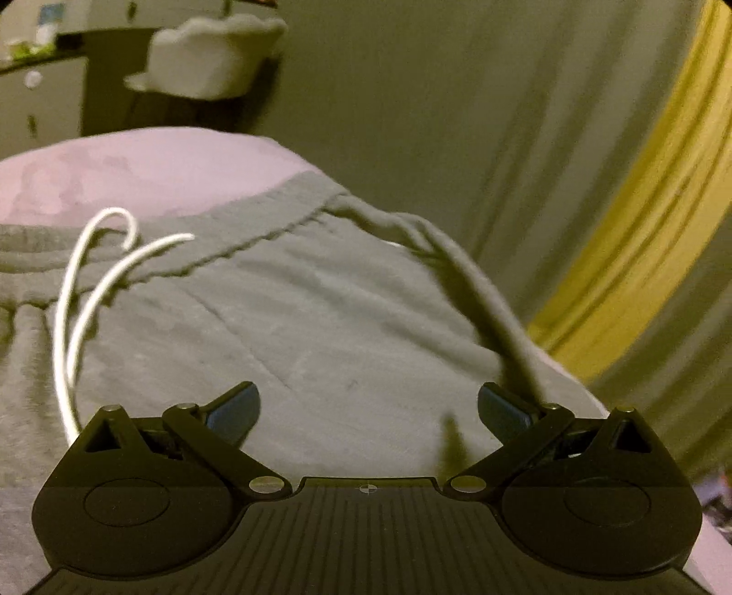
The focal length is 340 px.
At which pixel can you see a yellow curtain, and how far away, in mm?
(650, 220), 645 mm

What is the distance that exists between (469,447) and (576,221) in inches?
32.94

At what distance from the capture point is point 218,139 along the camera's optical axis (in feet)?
1.249

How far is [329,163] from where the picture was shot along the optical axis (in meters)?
1.152

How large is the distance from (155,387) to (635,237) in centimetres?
101.6

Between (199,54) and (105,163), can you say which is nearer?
(105,163)

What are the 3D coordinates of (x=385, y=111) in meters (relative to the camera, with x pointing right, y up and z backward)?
(0.072, 0.608, -0.967)

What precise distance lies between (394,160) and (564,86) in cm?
58.1

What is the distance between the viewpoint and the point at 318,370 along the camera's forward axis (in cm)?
19.3

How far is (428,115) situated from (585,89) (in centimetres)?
47.8

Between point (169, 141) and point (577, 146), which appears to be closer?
point (169, 141)

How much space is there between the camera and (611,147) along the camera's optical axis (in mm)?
642

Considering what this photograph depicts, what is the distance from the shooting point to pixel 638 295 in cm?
72.3

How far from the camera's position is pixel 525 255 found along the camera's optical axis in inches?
35.51

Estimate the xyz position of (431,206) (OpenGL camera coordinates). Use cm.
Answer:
(21.2, 29.9, -101.5)

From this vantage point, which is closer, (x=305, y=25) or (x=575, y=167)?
(x=575, y=167)

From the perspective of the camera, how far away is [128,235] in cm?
17.3

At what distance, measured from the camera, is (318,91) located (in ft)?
3.474
